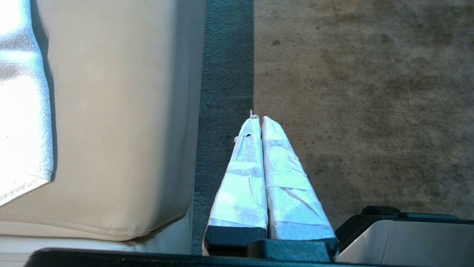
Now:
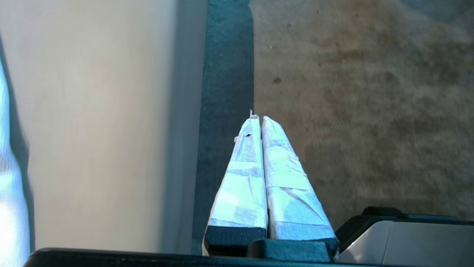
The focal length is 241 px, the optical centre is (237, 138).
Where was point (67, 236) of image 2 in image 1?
[84, 112]
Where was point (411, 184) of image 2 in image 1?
[406, 139]
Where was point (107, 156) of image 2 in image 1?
[119, 44]
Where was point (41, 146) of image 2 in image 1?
[59, 34]
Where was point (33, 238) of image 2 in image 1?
[53, 113]
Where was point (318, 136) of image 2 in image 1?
[316, 94]
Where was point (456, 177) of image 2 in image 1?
[449, 132]
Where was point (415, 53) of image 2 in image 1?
[410, 16]
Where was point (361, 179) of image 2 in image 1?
[358, 134]
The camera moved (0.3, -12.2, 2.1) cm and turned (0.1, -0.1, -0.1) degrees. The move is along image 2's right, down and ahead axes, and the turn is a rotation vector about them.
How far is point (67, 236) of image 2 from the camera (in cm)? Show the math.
In image 1: (84, 112)
Lens distortion: small
Without the rotation = (84, 112) rotated by (-0.1, 0.1, 0.1) degrees = (85, 112)
Shift in y = 112 - 236 = -124 px
Pixels from centre = 112 - 138 = -26 px
Depth = (focal length * move down - pixels from centre * move ahead) / shift = (241 * (-12.2) - (-26) * 2.1) / (-124) = (-2940.2 - (-54.6)) / (-124) = -2885.6 / (-124) = 23.3 cm
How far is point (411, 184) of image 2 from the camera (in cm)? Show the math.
In image 1: (406, 139)
Lens distortion: small
Without the rotation = (406, 139) rotated by (-0.1, 0.1, 0.1) degrees = (407, 140)
Shift in y = 140 - 184 = -44 px
Pixels from centre = 140 - 138 = 2 px
Depth = (focal length * move down - pixels from centre * move ahead) / shift = (241 * (-12.2) - 2 * 2.1) / (-44) = (-2940.2 - 4.2) / (-44) = -2944.4 / (-44) = 66.9 cm
